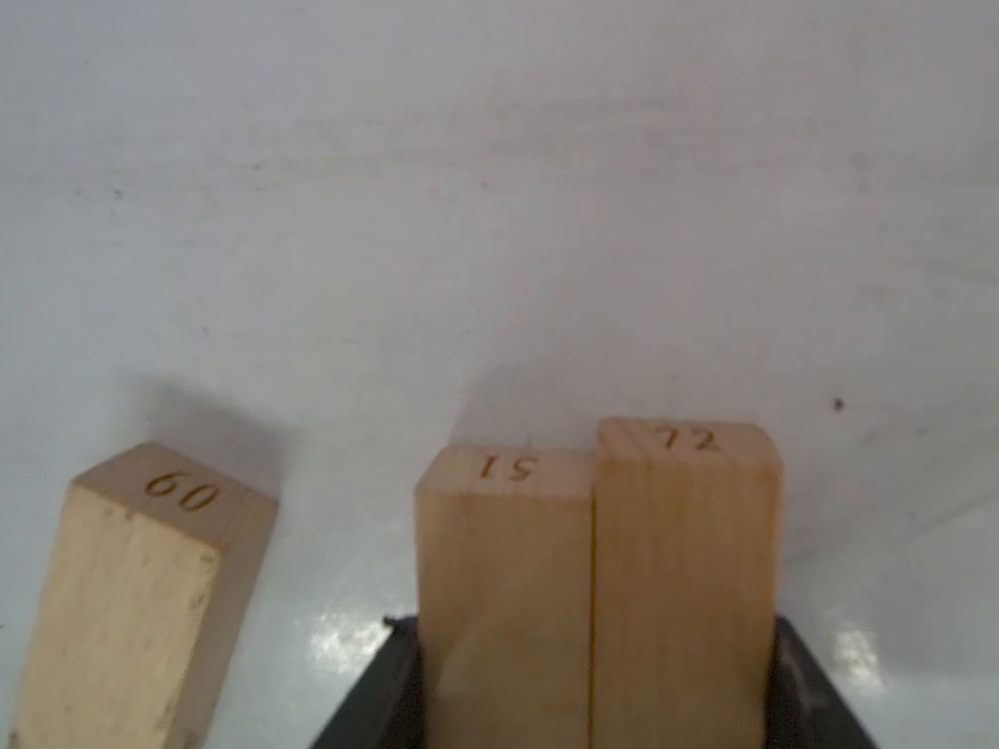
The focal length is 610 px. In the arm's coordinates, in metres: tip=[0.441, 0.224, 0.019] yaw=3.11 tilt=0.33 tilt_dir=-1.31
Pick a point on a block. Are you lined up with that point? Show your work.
Block: at (689, 479)
Going straight down, the gripper lands at: (581, 652)
Offset right in the image ≈ 0.015 m
Offset up in the image ≈ 0.031 m
Image right, in the arm's axes = (cos(yaw), sin(yaw)) = (cos(3.11), sin(3.11)) = (-1.000, 0.032)
Image up, in the arm's axes = (-sin(yaw), cos(yaw)) = (-0.032, -1.000)
Move = offset right × image right + offset up × image up = 0.015 × (-1.000, 0.032) + 0.031 × (-0.032, -1.000) = (-0.016, -0.031) m
New position = tip + move = (0.441, 0.224) + (-0.016, -0.031) = (0.425, 0.193) m
Length of the move = √((-0.016)² + (-0.031)²) = 0.035 m
Lined up (within 0.02 m)? 0.035 ≥ 0.02, so no
